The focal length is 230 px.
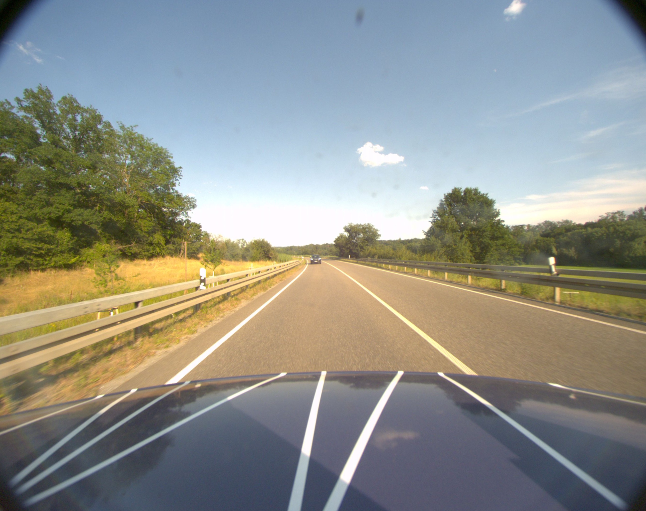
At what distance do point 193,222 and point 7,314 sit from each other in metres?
39.5

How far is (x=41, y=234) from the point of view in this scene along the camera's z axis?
23752mm

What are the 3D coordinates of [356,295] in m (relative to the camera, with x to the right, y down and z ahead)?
(1.28, 1.51, 9.12)

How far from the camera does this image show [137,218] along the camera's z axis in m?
37.3

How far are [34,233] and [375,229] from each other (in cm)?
5285

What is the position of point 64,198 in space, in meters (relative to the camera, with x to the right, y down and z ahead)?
(-28.94, -6.59, 25.24)

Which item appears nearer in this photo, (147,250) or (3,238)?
(3,238)

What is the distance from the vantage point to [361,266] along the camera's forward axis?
28517 mm

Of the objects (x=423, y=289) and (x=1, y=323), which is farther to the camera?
(x=1, y=323)

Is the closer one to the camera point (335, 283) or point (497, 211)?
point (335, 283)

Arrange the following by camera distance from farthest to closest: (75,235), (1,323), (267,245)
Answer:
(267,245) → (75,235) → (1,323)

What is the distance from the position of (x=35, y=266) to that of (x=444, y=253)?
50975 mm

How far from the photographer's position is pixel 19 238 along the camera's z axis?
2228 centimetres

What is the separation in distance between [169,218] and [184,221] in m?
4.35

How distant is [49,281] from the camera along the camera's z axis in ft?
71.9

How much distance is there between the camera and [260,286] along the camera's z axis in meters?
12.0

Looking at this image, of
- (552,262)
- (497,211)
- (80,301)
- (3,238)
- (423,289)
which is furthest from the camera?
(497,211)

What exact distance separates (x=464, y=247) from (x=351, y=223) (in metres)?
26.6

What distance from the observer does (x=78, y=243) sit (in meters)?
27.9

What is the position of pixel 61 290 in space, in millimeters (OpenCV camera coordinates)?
(-22550, 2805, 19450)

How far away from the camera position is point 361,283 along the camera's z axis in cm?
1271

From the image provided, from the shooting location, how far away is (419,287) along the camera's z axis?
10759 millimetres

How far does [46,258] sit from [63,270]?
187cm
